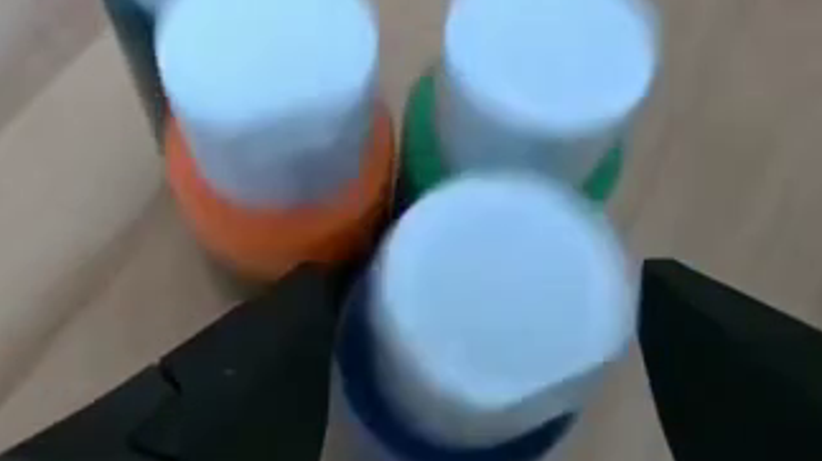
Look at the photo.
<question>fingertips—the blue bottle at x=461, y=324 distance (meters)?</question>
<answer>I estimate 0.024 m.</answer>
